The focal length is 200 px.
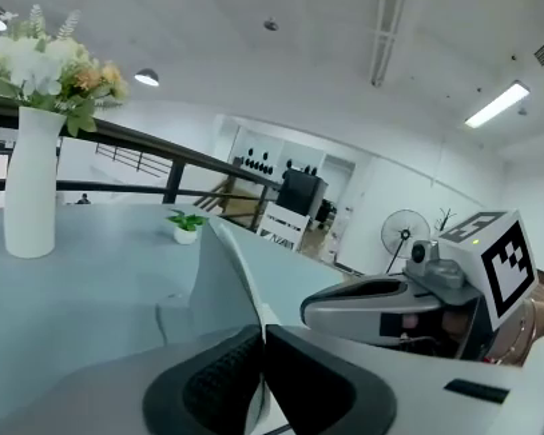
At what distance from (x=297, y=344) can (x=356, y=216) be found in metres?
3.742

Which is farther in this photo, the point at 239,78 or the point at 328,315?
the point at 239,78

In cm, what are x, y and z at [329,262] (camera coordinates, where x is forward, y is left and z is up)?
(370.4, -108.9, -84.0)

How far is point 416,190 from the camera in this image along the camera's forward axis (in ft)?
10.310

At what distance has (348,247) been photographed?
11.607 ft

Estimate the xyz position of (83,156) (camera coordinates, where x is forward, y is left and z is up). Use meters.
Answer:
(4.005, 4.934, 1.676)

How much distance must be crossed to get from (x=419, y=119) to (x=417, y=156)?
0.707 meters

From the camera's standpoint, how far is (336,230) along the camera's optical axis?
13.487 ft

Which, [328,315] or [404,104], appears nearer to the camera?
[328,315]

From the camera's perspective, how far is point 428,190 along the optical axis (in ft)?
10.081

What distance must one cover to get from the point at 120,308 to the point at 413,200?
3.987 meters

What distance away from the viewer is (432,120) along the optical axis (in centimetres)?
297.1

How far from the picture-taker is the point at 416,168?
10.198ft

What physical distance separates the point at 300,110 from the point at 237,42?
2.023m

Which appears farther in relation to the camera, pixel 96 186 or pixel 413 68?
pixel 413 68

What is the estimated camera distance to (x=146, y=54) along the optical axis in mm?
3390

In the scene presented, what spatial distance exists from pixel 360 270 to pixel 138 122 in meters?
6.587

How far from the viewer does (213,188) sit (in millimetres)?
3889

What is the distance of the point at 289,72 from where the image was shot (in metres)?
3.616

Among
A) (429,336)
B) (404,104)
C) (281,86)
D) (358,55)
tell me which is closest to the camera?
(429,336)

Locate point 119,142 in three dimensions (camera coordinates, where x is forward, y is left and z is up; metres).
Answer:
(0.611, 0.557, 0.286)

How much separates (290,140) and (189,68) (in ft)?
10.521

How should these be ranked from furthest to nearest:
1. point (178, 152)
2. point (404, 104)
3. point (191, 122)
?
point (191, 122)
point (404, 104)
point (178, 152)
